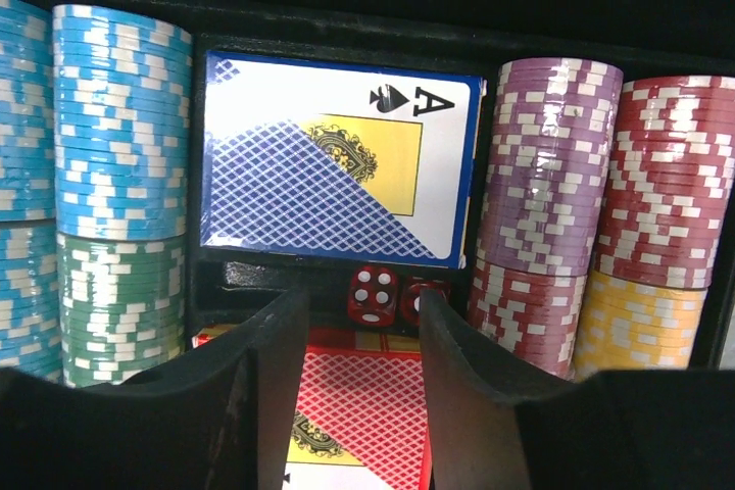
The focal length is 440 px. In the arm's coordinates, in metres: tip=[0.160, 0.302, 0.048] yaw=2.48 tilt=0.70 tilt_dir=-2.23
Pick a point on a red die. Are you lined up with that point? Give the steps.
Red die: at (372, 300)
Going straight down, the gripper lands at: (363, 288)
Gap right in the image ≈ 0.003 m
Gap up in the image ≈ -0.004 m
Image right, in the arm's axes = (cos(yaw), sin(yaw)) = (cos(2.48), sin(2.48)) = (-0.789, 0.614)
Image up, in the arm's axes = (-sin(yaw), cos(yaw)) = (-0.614, -0.789)
Move = gap right × image right + gap up × image up = 0.003 × (-0.789, 0.614) + (-0.004) × (-0.614, -0.789) = (0.000, 0.005) m
Goal = tip + move = (0.160, 0.302) + (0.000, 0.005) = (0.160, 0.307) m
Distance to move = √(0.000² + 0.005²) = 0.005 m
Lined up (within 0.02 m)? 0.005 < 0.02, so yes
